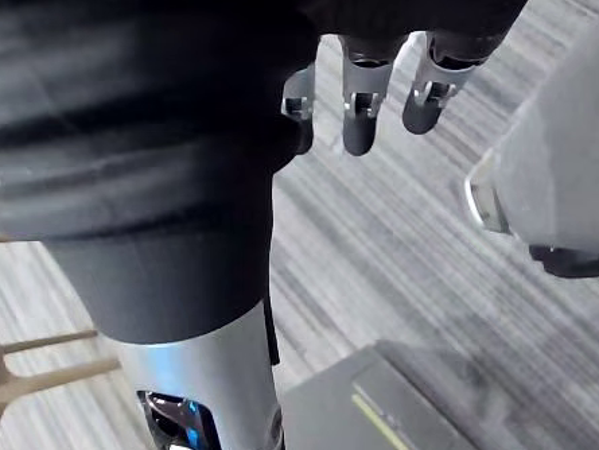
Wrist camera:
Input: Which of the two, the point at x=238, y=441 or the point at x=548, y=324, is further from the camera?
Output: point at x=548, y=324
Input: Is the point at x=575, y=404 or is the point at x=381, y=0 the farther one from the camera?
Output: point at x=575, y=404
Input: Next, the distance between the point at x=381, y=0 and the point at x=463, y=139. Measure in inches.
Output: 20.7
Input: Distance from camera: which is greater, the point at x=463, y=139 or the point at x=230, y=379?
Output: point at x=463, y=139
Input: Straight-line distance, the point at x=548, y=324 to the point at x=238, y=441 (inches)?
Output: 21.4
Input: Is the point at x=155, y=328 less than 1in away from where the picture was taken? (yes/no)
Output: no
